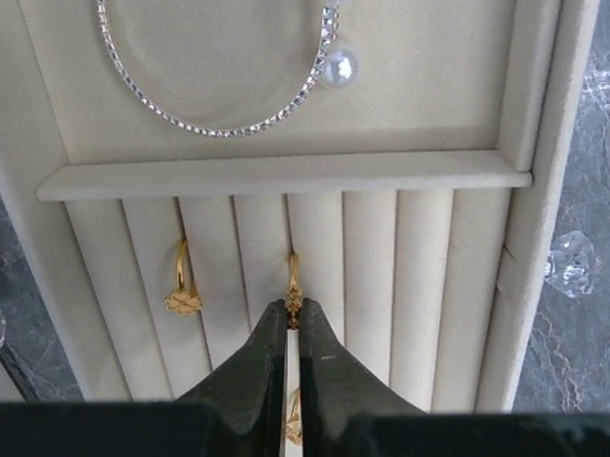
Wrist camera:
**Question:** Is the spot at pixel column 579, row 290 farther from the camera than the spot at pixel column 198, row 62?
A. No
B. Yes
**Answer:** B

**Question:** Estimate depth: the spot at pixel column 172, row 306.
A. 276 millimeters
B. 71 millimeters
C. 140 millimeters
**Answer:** C

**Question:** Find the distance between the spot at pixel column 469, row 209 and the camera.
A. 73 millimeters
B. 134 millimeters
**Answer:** B

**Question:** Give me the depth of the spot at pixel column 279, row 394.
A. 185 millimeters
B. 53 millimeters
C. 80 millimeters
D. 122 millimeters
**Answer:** C

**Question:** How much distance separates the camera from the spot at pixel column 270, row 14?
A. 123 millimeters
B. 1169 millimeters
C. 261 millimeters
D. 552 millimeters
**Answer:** A

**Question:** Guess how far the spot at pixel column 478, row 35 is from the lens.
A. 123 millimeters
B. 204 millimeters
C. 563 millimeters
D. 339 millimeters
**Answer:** A

